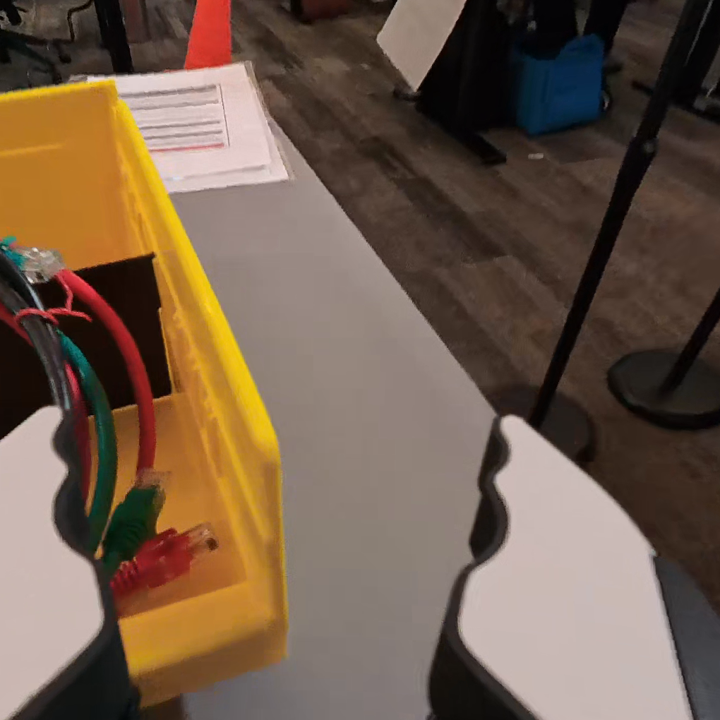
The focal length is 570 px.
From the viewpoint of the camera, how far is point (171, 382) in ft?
0.855

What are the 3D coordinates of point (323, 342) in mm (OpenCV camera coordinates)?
(-22, -7, 310)

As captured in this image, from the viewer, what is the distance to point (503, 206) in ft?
6.793

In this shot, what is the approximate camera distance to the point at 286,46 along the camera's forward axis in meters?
3.594

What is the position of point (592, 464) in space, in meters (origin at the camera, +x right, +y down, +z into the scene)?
(0.462, 0.226, 1.214)

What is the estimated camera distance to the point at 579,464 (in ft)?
3.912

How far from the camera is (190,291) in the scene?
0.544ft

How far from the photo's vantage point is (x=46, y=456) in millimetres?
97

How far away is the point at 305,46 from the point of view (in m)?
3.631

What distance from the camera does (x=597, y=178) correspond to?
2.248m

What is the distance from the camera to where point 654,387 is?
136.0 cm
